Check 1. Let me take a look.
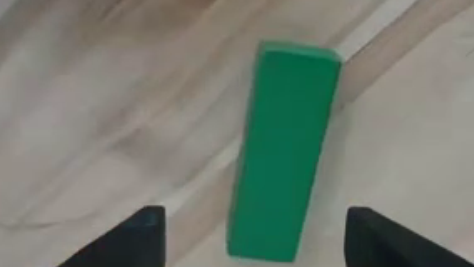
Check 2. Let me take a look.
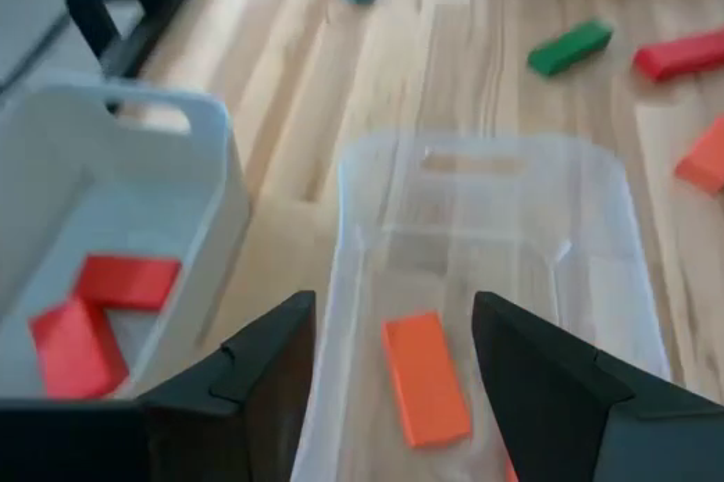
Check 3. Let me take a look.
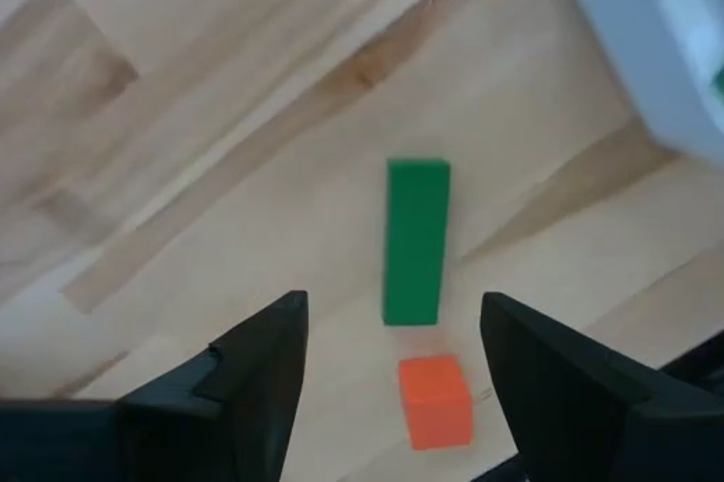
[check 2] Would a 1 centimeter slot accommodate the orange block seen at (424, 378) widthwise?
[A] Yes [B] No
B
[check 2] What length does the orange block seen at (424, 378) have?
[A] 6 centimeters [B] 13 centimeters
A
